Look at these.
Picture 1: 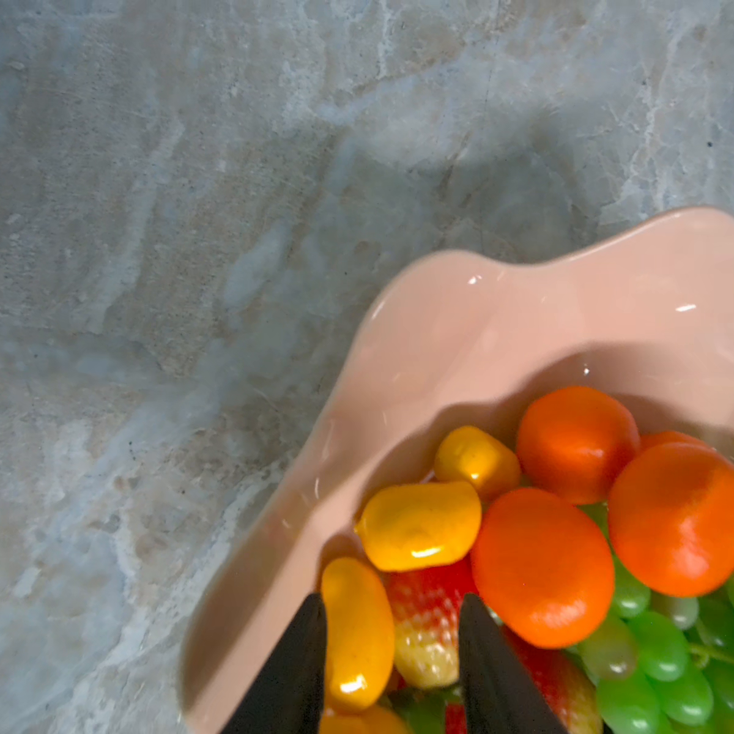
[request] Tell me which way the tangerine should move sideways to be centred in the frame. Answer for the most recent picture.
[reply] left
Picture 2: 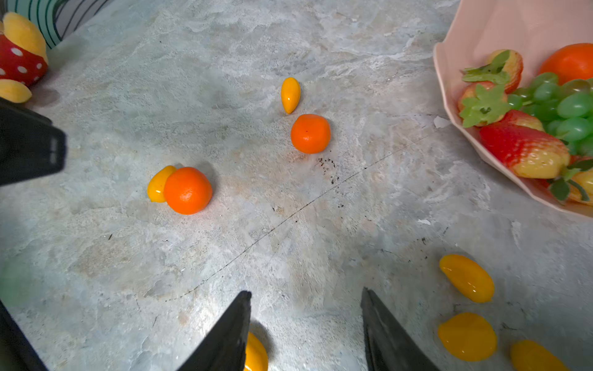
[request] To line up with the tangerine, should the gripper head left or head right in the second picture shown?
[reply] left
